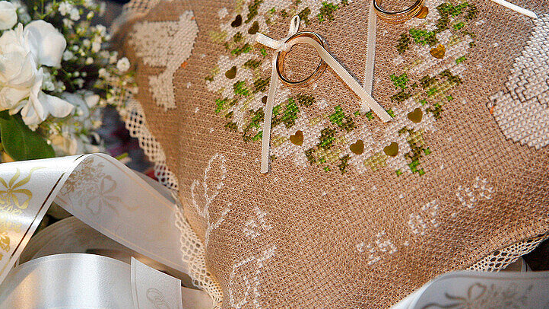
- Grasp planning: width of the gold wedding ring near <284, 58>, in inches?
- About 0.8 in.
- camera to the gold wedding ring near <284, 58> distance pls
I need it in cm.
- About 29.8 cm.
